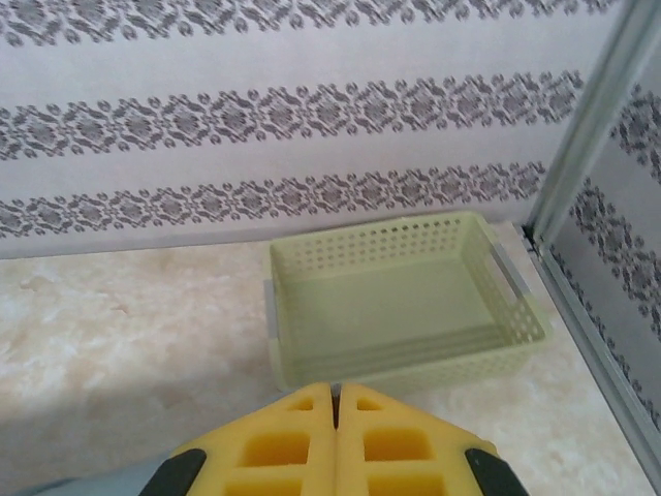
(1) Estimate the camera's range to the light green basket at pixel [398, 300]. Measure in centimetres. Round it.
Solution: Somewhere near 55 centimetres.
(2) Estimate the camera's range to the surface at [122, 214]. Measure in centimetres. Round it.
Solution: Somewhere near 60 centimetres.
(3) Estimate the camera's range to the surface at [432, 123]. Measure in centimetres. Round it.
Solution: Somewhere near 53 centimetres.
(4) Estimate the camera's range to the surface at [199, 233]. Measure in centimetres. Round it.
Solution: Somewhere near 64 centimetres.
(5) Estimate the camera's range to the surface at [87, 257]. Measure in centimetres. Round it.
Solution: Somewhere near 63 centimetres.
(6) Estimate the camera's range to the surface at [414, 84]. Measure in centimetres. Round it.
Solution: Somewhere near 49 centimetres.
